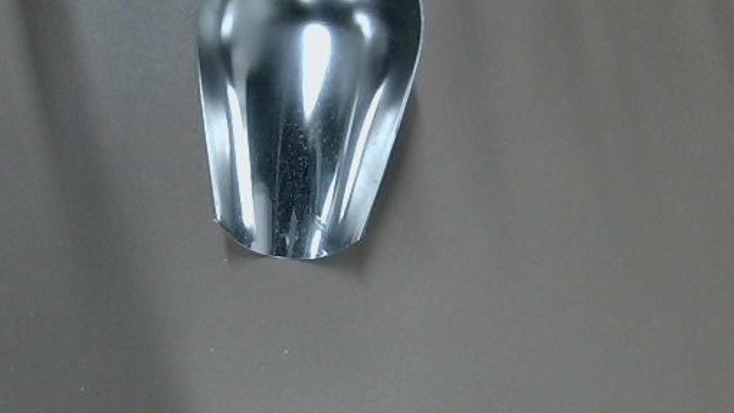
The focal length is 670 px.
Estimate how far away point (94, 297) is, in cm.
32.7
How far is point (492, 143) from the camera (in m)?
0.32
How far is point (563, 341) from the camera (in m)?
0.33
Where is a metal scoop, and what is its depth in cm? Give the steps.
Location: (310, 42)
Endpoints: (203, 109), (403, 109)
Size in pixels = 403 - 203 = 200 px
Physical size ≈ 9.0 cm
Distance from the camera = focal length · physical size / size in pixels = 670 · 9.0 / 200 = 30.1 cm
